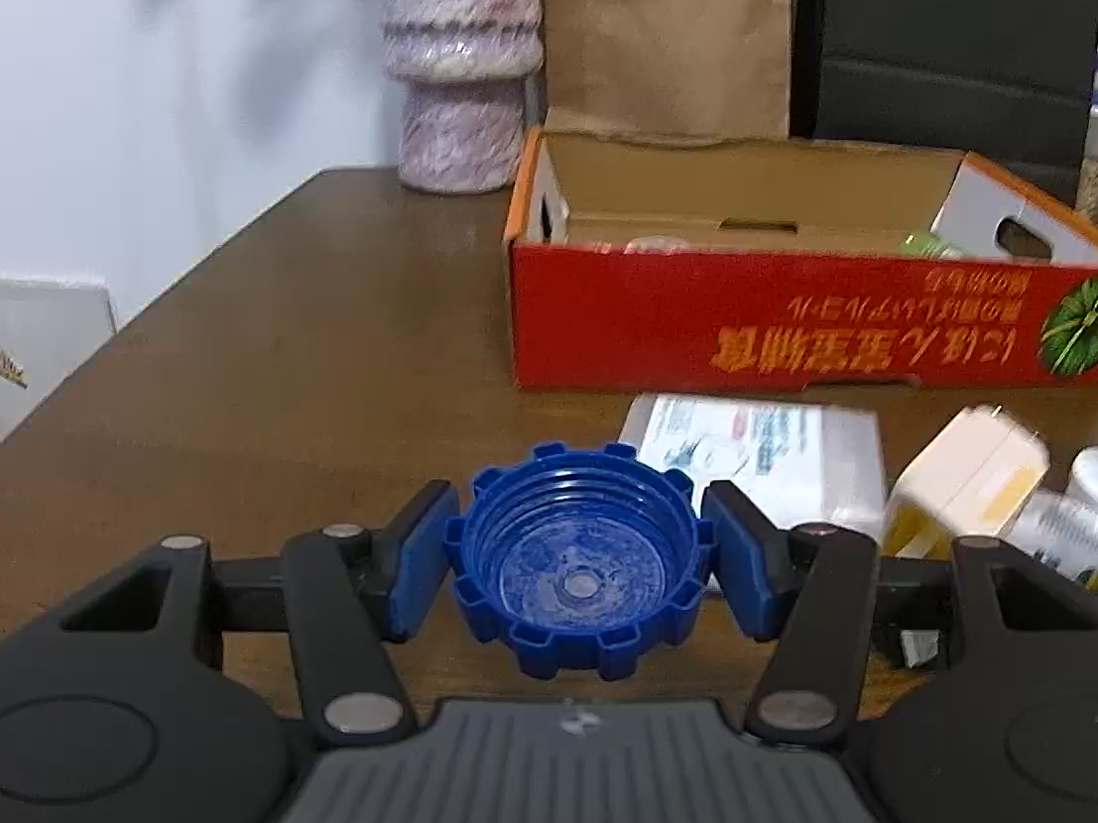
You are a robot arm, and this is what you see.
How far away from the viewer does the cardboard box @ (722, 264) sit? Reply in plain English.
Measured from the camera, the cardboard box @ (722, 264) is 29.9 cm away.
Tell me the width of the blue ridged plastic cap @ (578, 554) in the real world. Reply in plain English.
For the blue ridged plastic cap @ (578, 554), the width is 4.7 cm.
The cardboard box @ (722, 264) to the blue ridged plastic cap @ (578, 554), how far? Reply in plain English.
The 3D distance between the cardboard box @ (722, 264) and the blue ridged plastic cap @ (578, 554) comes to 18.0 cm.
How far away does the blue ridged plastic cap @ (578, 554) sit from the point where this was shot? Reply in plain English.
In camera coordinates, the blue ridged plastic cap @ (578, 554) has a depth of 14.3 cm.
